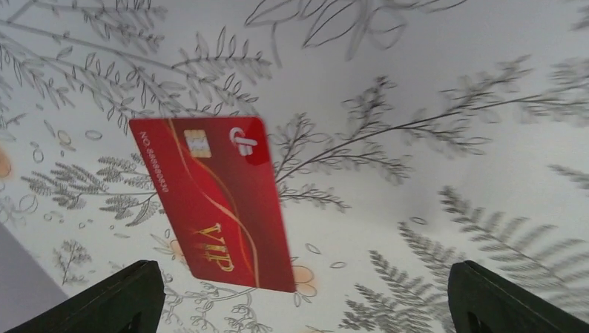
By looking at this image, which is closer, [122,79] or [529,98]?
[529,98]

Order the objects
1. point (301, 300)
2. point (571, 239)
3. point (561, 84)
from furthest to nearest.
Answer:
point (301, 300), point (571, 239), point (561, 84)

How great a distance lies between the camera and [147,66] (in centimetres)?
10.4

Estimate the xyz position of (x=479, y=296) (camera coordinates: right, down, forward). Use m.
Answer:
(0.046, 0.032, 0.079)

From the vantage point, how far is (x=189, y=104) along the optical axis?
0.354 ft

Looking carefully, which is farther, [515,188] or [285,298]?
[285,298]

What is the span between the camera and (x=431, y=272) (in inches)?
4.65

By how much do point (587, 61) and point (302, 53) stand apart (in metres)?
0.068

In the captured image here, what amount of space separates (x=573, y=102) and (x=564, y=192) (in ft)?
0.090

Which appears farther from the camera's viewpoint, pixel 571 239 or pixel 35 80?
pixel 35 80

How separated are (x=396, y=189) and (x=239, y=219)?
0.063m

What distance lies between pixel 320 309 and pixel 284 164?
7.8cm

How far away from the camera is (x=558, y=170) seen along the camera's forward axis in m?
0.086

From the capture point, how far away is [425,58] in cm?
8.1

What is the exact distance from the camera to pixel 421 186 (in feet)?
0.329

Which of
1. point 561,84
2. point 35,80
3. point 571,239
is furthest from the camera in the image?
point 35,80

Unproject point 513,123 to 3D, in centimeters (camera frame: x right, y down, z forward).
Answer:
(5.8, -1.1, 8.3)

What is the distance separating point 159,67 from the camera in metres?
0.103

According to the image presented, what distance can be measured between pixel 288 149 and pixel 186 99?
0.038m

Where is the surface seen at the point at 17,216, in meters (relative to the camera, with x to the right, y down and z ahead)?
(-0.152, 0.027, 0.177)

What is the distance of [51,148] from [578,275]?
0.205m

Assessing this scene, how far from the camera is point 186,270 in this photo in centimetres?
16.1

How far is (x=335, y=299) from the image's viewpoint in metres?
0.141
